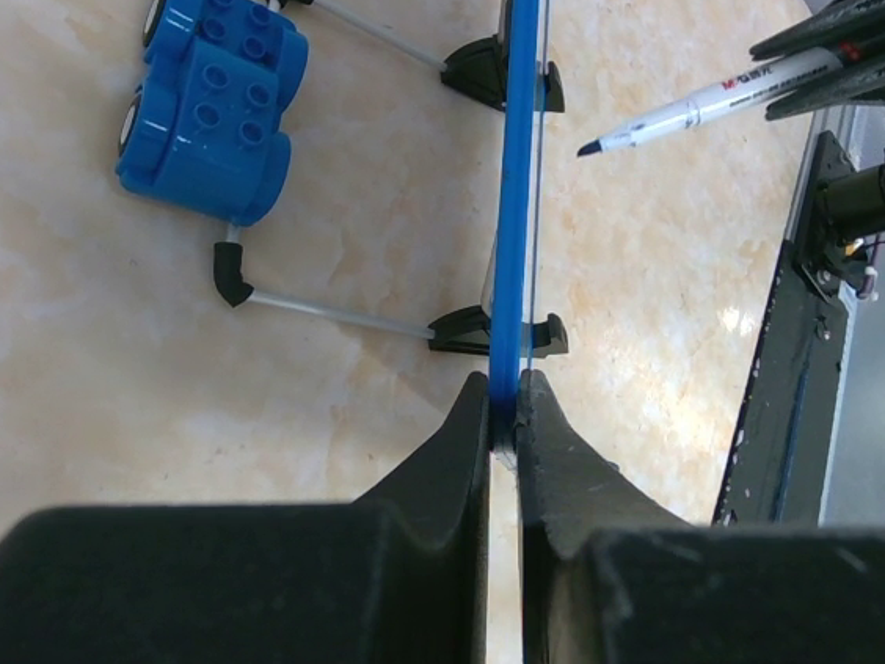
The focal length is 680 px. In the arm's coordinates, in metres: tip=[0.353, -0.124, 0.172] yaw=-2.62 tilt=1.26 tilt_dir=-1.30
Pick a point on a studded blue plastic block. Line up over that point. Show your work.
Studded blue plastic block: pixel (206, 151)
Spot straight below the gripper: (261, 442)
Offset right in the picture ≈ -0.045 m
Offset up in the picture ≈ 0.094 m
Picture right, in the arm's axes = (cos(yaw), sin(yaw)) = (cos(-2.62), sin(-2.62)) = (-0.867, -0.498)
Picture up, in the arm's axes = (-sin(yaw), cos(yaw)) = (0.498, -0.867)
Move = offset right × picture right + offset up × picture up = -0.045 × (-0.867, -0.498) + 0.094 × (0.498, -0.867) = (0.086, -0.059) m
Goal = tip + move = (0.353, -0.124) + (0.086, -0.059) = (0.439, -0.183) m
Length of the move = √(0.086² + (-0.059)²) = 0.104 m
Lined up to begin with (within 0.02 m)? 0.104 ≥ 0.02, so no
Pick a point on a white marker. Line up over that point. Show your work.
White marker: pixel (780, 76)
Spot straight below the gripper: (261, 442)
Offset right in the picture ≈ 0.069 m
Offset up in the picture ≈ 0.091 m
Picture right, in the arm's axes = (cos(yaw), sin(yaw)) = (cos(-2.62), sin(-2.62)) = (-0.867, -0.498)
Picture up, in the arm's axes = (-sin(yaw), cos(yaw)) = (0.498, -0.867)
Move = offset right × picture right + offset up × picture up = 0.069 × (-0.867, -0.498) + 0.091 × (0.498, -0.867) = (-0.015, -0.113) m
Goal = tip + move = (0.353, -0.124) + (-0.015, -0.113) = (0.338, -0.237) m
Length of the move = √((-0.015)² + (-0.113)²) = 0.114 m
Lined up to begin with (within 0.02 m)? 0.114 ≥ 0.02, so no
